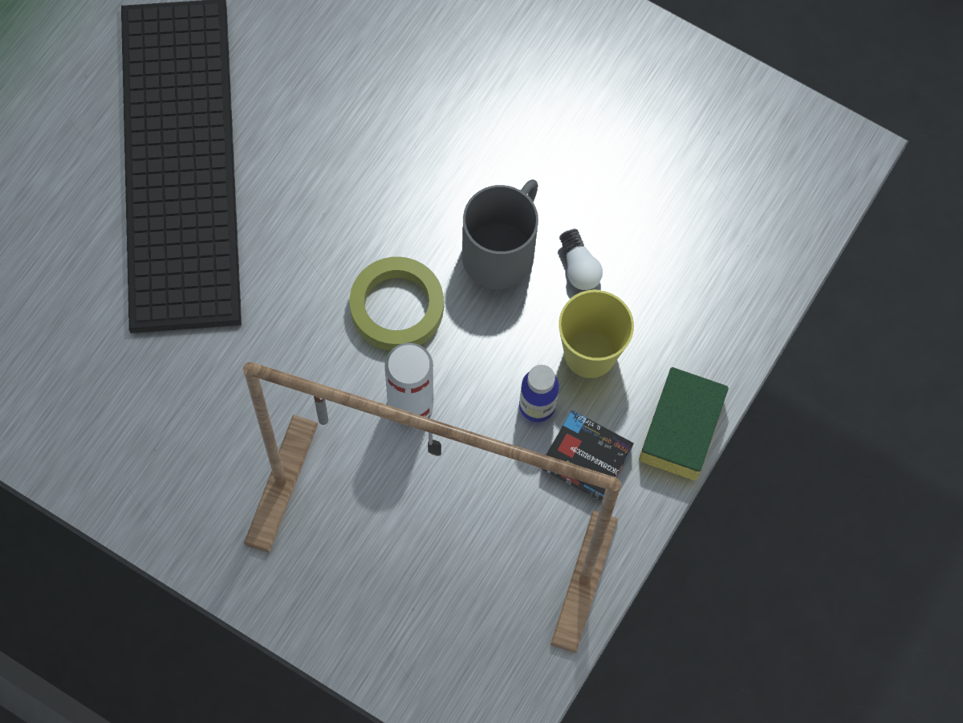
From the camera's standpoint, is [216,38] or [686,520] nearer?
[216,38]

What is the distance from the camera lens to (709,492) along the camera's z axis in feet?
9.652

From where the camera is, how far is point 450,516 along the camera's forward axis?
211.8 cm

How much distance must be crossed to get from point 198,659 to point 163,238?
864 millimetres

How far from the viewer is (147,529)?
2105 millimetres

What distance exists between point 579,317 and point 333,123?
401mm

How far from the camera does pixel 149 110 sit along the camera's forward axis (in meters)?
2.269

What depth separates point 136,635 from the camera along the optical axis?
2844 millimetres

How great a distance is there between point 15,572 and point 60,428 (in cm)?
80.5

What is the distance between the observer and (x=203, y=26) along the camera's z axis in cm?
231.1

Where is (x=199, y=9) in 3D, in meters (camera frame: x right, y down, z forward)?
(-0.350, -0.436, 2.319)

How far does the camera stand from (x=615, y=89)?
91.01 inches

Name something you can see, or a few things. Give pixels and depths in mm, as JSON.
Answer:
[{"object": "keyboard", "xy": [179, 167], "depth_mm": 2246}, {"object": "pen", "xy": [321, 410], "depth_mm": 1811}]

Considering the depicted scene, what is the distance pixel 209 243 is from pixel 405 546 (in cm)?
43.3

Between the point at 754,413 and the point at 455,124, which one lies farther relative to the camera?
the point at 754,413

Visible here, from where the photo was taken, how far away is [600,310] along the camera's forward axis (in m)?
2.150

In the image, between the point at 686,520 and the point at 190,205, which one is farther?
the point at 686,520

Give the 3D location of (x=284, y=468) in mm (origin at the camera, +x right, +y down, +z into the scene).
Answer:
(-223, 122, 2121)
